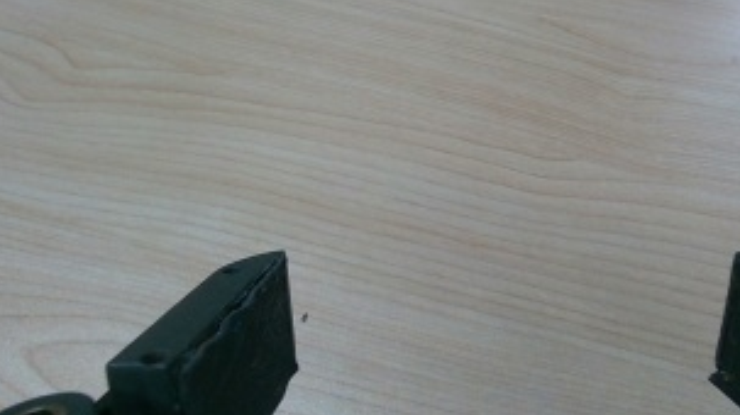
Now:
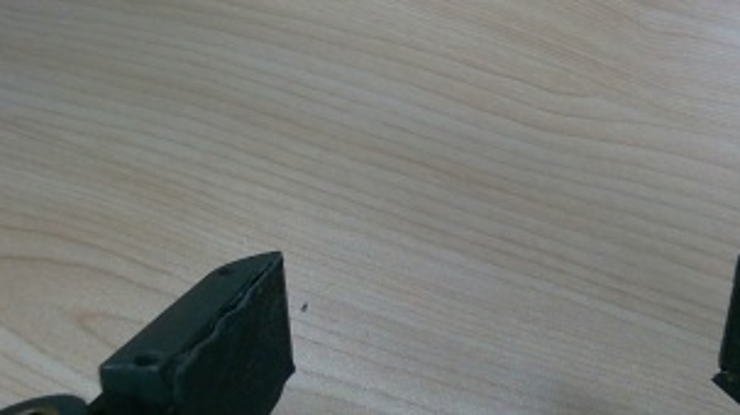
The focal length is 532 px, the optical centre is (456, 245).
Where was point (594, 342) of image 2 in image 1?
[597, 381]
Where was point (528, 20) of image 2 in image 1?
[515, 96]
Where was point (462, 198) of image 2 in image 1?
[469, 261]
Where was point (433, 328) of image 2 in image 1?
[453, 378]
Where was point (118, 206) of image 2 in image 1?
[168, 290]
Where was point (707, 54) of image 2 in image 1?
[676, 114]
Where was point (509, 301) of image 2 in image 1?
[518, 349]
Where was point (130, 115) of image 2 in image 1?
[173, 209]
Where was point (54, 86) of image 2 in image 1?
[106, 188]
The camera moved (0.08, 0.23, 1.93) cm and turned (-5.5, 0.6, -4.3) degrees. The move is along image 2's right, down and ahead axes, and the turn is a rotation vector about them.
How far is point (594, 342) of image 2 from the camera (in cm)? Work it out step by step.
Match in image 1: (597, 381)
Lens distortion: small
Without the rotation = (597, 381) rotated by (5.5, -0.6, 4.3) degrees = (580, 337)
Parallax in x = 580 - 594 = -14 px
Pixels from centre = 580 - 456 = 124 px
Depth = (focal length * move right - pixels from centre * move ahead) / parallax = (532 * 0.08 - 124 * 1.93) / (-14) = (42.56 - 239.32) / (-14) = -196.76 / (-14) = 14.1 cm
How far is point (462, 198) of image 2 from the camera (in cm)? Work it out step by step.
Match in image 1: (469, 261)
Lens distortion: small
Without the rotation = (469, 261) rotated by (5.5, -0.6, 4.3) degrees = (464, 211)
Parallax in y = 211 - 198 = 13 px
Pixels from centre = 211 - 245 = -34 px
Depth = (focal length * move down - pixels from centre * move ahead) / parallax = (532 * 0.23 - (-34) * 1.93) / 13 = (122.36 - (-65.62)) / 13 = 187.98 / 13 = 14.5 cm
